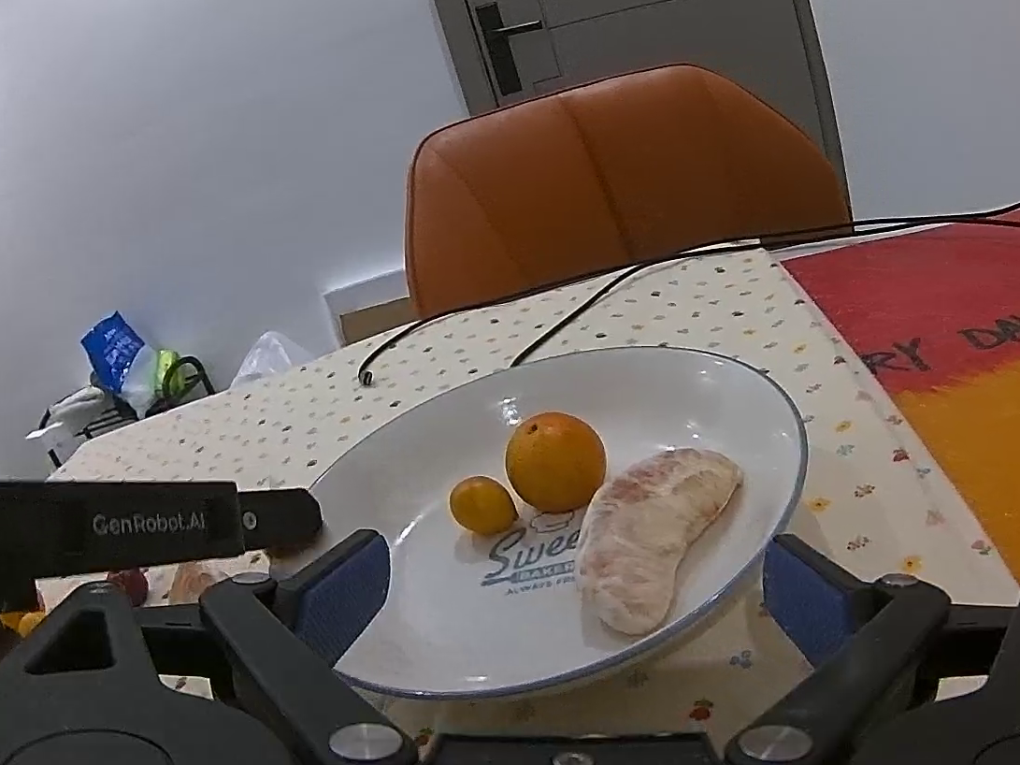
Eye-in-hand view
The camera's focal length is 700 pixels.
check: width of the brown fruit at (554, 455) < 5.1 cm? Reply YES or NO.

YES.

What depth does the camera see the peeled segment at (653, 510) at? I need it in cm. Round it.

25 cm.

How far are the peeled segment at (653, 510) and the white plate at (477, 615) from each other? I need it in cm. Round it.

8 cm.

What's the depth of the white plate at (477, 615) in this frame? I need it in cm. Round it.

24 cm.

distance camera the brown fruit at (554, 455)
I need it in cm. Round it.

28 cm.

